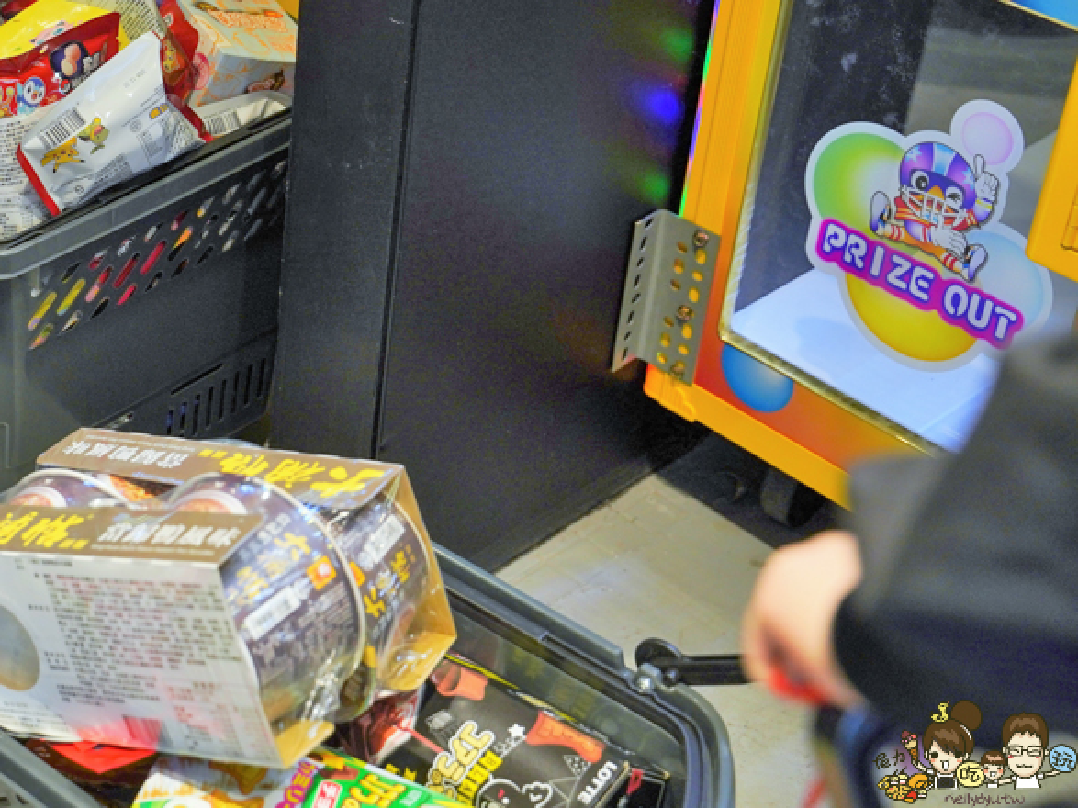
[request] Say the depth of the white snack package at pixel (x=107, y=131).
[reply] 2.21 meters
